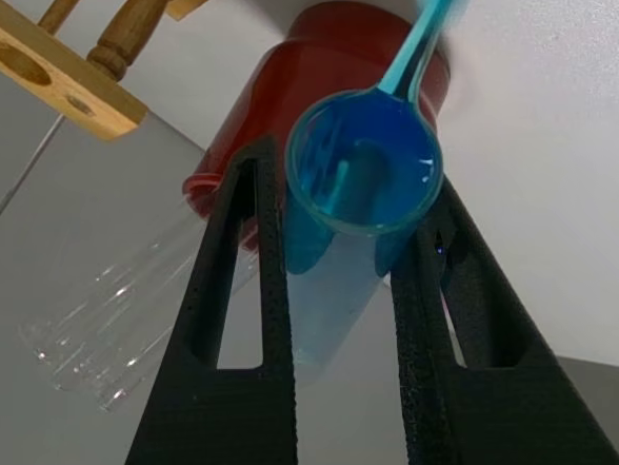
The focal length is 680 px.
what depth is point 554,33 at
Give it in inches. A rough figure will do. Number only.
9
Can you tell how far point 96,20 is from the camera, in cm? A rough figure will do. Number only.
37
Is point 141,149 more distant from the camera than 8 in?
yes
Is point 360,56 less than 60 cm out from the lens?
yes
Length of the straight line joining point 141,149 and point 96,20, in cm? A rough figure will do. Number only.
11
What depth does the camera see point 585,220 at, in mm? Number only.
332
